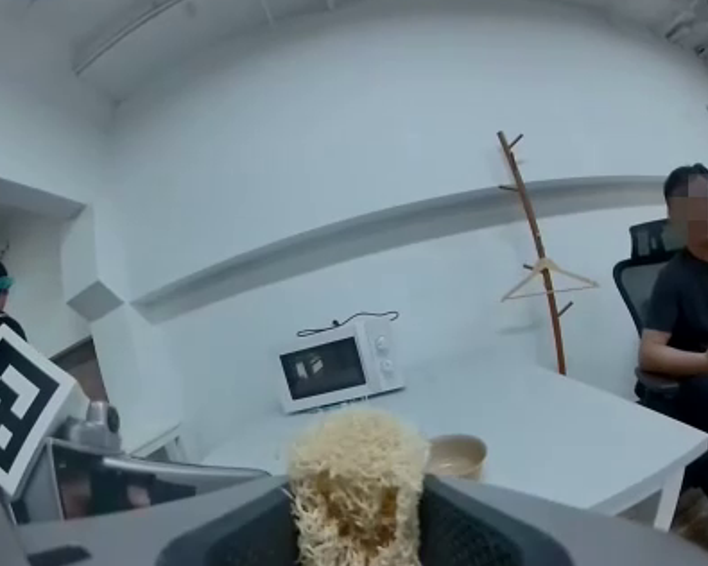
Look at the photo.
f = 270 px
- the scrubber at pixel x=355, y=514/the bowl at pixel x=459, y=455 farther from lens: the bowl
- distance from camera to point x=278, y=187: 1.36 metres
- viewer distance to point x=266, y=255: 1.44 metres
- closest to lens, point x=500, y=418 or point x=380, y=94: point x=500, y=418
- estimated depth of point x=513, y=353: 1.29 metres
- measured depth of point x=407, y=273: 1.38 metres
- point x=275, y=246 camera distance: 1.37 metres
